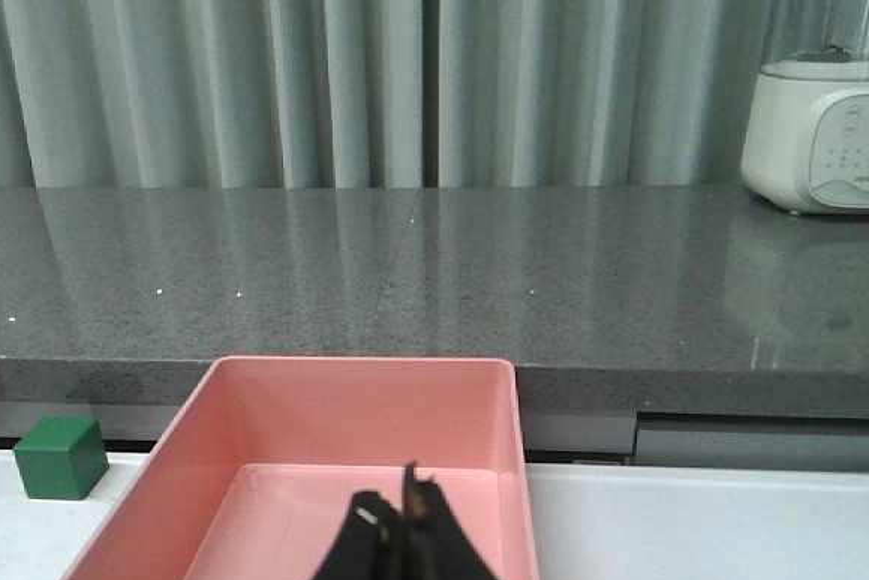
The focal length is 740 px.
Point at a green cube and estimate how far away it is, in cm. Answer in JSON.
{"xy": [62, 457], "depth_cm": 58.6}
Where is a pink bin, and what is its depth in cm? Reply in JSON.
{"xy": [225, 525], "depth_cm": 56.1}
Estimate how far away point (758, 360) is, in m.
0.589
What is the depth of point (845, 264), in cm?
78.6
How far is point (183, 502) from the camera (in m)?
0.512
